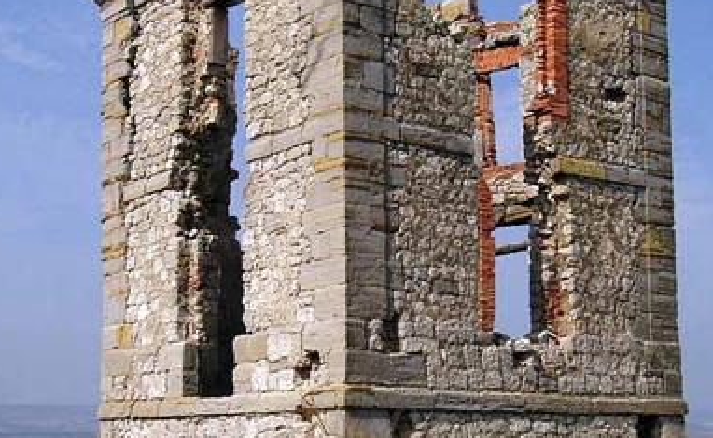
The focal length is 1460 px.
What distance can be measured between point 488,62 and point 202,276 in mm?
6390

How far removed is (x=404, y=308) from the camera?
12.6 metres

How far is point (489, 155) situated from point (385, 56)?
721 centimetres

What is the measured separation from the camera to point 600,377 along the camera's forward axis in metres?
14.3

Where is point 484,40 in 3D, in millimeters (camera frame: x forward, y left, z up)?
(19162, -1683, 2358)

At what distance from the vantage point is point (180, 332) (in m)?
14.6

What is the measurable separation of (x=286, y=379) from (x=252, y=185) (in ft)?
6.31

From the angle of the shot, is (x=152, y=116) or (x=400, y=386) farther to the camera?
(x=152, y=116)

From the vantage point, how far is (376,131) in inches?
499

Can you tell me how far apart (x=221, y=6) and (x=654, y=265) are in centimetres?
520

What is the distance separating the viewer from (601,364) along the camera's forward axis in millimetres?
14299

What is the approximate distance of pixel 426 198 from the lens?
1299cm

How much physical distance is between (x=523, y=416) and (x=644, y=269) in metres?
2.45

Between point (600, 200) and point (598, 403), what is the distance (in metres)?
2.02

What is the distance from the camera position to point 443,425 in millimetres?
12697

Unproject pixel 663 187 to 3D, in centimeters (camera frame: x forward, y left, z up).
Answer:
(1526, -321, 33)

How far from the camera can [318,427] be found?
12.3 meters

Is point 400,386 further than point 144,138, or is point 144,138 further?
point 144,138

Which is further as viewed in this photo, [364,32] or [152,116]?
[152,116]

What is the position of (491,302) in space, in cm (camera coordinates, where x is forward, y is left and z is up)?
(1658, -153, -95)

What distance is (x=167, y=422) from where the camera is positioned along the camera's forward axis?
47.6 feet
